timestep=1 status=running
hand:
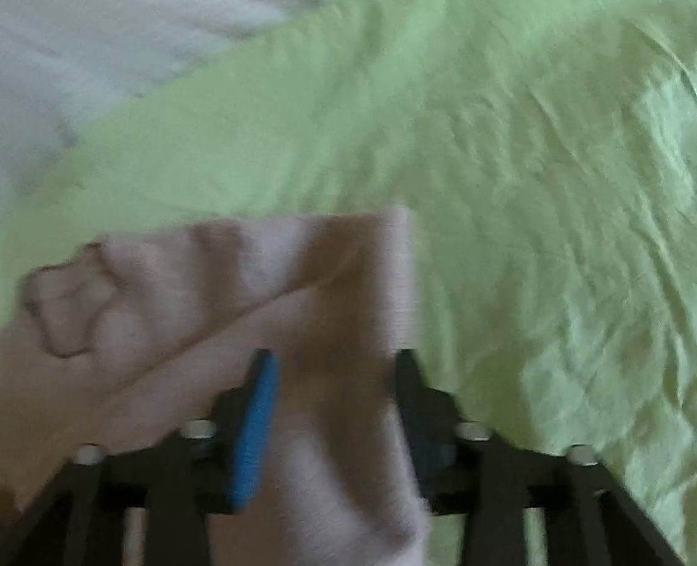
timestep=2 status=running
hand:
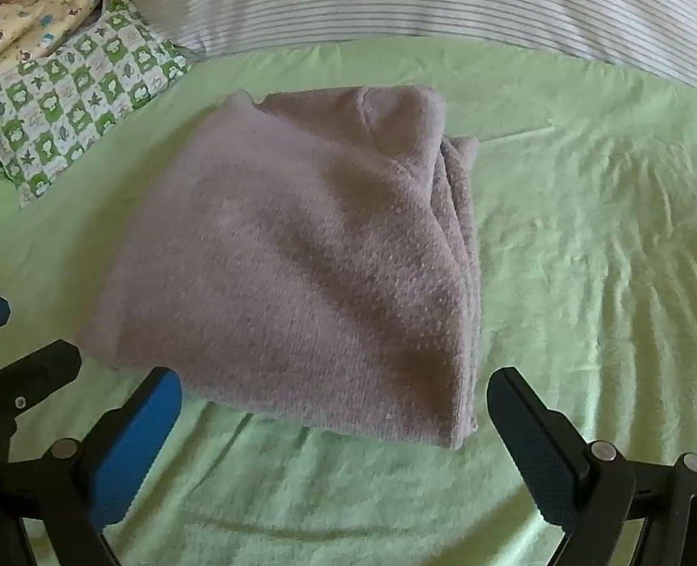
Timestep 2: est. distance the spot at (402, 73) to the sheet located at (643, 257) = 30 cm
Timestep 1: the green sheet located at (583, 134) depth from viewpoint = 14 cm
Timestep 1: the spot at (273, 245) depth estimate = 17 cm
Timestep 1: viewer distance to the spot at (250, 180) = 21 cm
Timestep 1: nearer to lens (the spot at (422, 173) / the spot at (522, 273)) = the spot at (522, 273)
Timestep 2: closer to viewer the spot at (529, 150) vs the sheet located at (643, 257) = the sheet located at (643, 257)
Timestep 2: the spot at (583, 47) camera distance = 30 cm
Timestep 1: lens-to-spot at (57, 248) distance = 26 cm
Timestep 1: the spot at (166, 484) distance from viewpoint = 6 cm
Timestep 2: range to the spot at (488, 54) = 34 cm
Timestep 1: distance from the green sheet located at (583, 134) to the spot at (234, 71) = 21 cm
